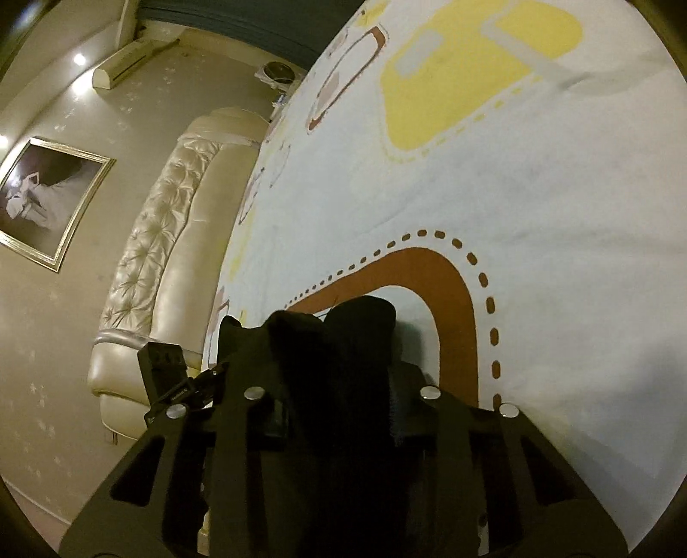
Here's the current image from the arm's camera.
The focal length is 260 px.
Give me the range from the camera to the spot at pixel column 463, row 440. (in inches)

Maybe 2.2 inches.

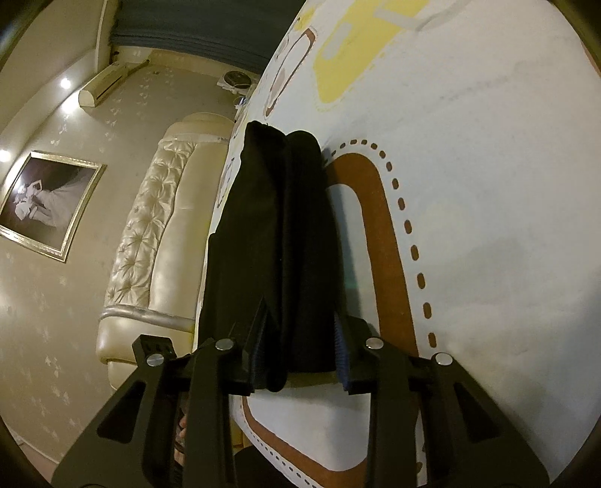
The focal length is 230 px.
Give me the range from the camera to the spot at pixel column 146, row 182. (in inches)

Maybe 51.6 inches.

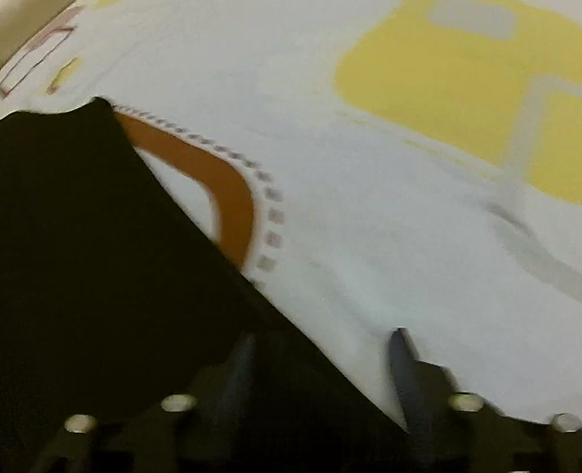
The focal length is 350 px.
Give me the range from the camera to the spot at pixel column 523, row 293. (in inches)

Maybe 4.4 inches.

